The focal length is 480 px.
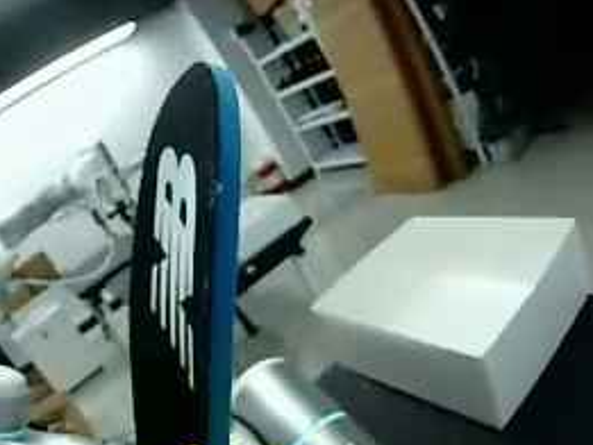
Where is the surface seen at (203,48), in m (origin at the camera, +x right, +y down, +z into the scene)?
(-0.929, -1.871, 4.841)

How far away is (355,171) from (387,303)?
4320 mm

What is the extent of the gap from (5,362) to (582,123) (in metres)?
5.35

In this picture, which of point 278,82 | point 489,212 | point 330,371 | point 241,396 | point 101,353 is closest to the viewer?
point 241,396

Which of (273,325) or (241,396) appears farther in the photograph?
(273,325)

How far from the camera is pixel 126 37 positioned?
14.584ft

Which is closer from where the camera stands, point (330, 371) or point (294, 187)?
point (330, 371)

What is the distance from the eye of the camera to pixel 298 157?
17.486 ft

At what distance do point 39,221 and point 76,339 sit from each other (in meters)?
2.37

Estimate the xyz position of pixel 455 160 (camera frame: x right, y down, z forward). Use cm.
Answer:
(119.9, -48.1, 346.5)

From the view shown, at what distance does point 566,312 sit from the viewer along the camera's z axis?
647mm

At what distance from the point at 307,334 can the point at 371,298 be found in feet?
6.10

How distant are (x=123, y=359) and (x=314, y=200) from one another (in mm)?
2385

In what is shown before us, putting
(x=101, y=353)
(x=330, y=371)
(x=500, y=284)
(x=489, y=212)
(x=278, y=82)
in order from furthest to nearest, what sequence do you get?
(x=278, y=82), (x=101, y=353), (x=489, y=212), (x=330, y=371), (x=500, y=284)

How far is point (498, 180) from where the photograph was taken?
312.6 cm

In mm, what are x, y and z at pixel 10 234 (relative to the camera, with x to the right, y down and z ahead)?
(-872, 21, 1292)

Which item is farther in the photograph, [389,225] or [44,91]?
[44,91]

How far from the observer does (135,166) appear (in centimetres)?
405.5

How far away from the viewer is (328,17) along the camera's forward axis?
354.2 centimetres

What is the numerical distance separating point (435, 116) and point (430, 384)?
120.08 inches

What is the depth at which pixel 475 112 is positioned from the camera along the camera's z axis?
337.7cm

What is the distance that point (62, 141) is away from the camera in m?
4.10

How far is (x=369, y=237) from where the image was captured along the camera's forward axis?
3.37 metres
